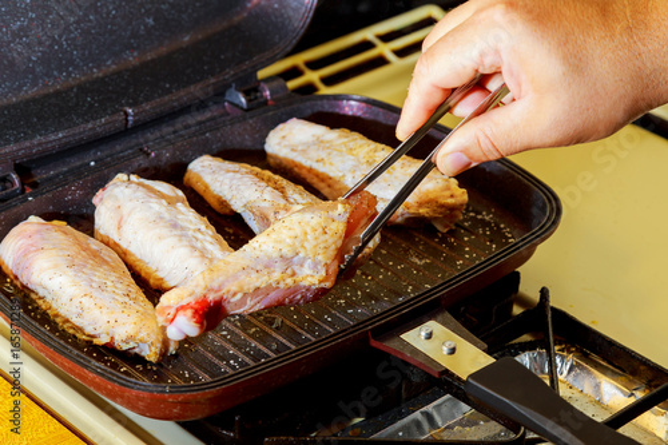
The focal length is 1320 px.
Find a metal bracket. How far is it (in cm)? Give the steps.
Pixel: (446, 349)
Endpoints: (409, 330), (484, 366)
Apparent size = sqrt((484 - 409)**2 + (366 - 330)**2) = 83 px
True size ~ 3.7 cm
Distance from the camera = focal length * true size / apparent size = 1320 * 3.7 / 83 = 58.8 cm
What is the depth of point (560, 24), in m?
0.565
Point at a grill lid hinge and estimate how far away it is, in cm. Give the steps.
Pixel: (257, 94)
Endpoints: (225, 99), (287, 88)
Apparent size = sqrt((287 - 225)**2 + (99 - 88)**2) = 63 px
True size ~ 3.8 cm
Distance from the camera = focal length * true size / apparent size = 1320 * 3.8 / 63 = 79.6 cm
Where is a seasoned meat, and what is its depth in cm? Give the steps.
Pixel: (271, 267)
Endpoints: (162, 324), (373, 211)
Apparent size = sqrt((373 - 162)**2 + (324 - 211)**2) = 239 px
True size ~ 11.0 cm
Distance from the camera = focal length * true size / apparent size = 1320 * 11.0 / 239 = 60.8 cm
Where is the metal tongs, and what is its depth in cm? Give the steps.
Pixel: (424, 167)
Endpoints: (341, 269), (480, 76)
Apparent size = sqrt((480 - 341)**2 + (269 - 76)**2) = 238 px
True size ~ 10.8 cm
Distance from the camera = focal length * true size / apparent size = 1320 * 10.8 / 238 = 59.9 cm
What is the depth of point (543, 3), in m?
0.575
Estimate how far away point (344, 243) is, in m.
0.615
